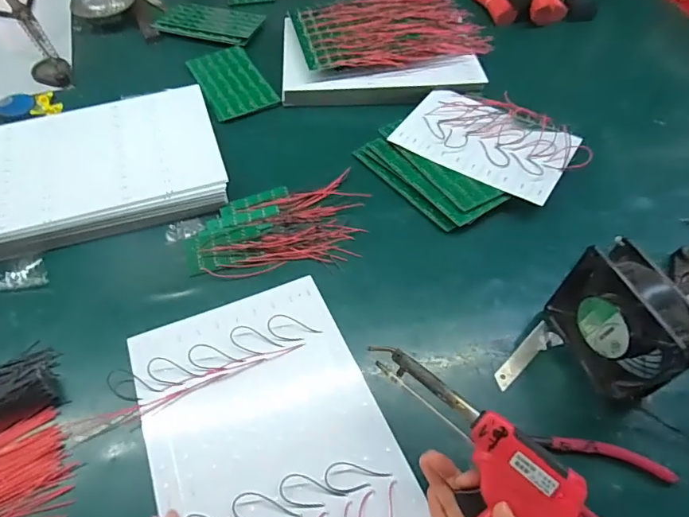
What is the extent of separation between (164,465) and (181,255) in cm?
24.8

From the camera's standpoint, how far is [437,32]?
0.783m

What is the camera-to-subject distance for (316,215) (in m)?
0.615

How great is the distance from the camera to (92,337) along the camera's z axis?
497 millimetres

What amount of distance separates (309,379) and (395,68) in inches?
20.96

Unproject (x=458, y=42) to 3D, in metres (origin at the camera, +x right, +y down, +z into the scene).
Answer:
(0.193, -0.374, 0.813)

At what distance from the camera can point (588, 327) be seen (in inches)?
19.32

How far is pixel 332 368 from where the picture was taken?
494 mm

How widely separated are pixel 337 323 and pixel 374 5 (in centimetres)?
60.2

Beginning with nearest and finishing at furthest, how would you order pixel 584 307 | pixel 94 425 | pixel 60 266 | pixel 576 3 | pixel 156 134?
pixel 94 425, pixel 584 307, pixel 60 266, pixel 156 134, pixel 576 3

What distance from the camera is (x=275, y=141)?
2.499 feet

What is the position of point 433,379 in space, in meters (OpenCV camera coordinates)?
(0.075, 0.105, 0.403)

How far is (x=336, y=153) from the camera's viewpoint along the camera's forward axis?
779 millimetres

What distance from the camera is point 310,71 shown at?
745 millimetres

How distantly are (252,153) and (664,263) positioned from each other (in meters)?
0.592

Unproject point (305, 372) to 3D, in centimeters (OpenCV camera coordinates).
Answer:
(-4.3, 12.3, 48.8)

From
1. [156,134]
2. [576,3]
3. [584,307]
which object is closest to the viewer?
[584,307]

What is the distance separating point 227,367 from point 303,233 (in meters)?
0.201

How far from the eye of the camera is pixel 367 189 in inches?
25.78

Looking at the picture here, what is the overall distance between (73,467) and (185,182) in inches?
14.43

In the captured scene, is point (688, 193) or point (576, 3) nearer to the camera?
point (688, 193)

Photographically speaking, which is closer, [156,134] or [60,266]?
[60,266]

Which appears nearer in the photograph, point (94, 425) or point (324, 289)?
point (94, 425)
